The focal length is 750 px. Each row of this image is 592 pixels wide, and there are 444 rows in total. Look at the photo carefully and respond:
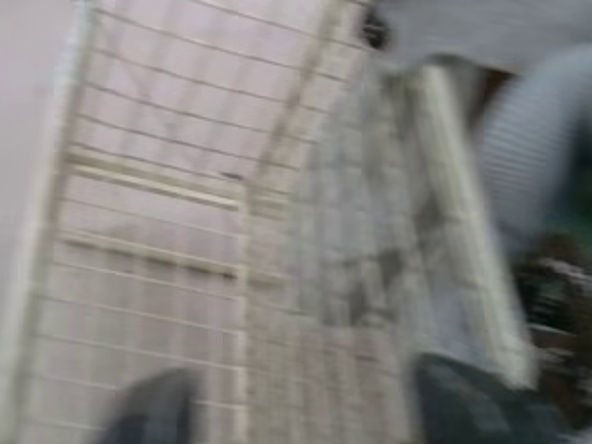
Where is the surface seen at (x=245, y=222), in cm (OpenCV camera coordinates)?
(-2.1, 0.0, 29.4)

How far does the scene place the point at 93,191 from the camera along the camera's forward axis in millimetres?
280

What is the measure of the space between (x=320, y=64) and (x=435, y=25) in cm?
11.2

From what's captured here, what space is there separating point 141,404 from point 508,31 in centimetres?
9.2

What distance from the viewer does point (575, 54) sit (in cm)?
13.3

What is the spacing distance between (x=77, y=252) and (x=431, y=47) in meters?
0.161

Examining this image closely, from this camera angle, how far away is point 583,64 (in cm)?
13.1

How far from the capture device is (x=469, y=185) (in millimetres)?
132

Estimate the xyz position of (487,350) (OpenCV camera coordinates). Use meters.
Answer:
(0.029, 0.020, 0.115)

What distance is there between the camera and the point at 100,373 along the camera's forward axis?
232 millimetres

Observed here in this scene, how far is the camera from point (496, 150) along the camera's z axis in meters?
0.136

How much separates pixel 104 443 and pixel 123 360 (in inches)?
6.64

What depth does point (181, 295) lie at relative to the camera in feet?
0.869

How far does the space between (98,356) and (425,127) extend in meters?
0.140

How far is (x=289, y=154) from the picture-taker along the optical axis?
0.278 m

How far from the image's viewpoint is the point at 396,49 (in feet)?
0.472

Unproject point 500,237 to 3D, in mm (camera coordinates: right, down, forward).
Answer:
(36, 3, 136)
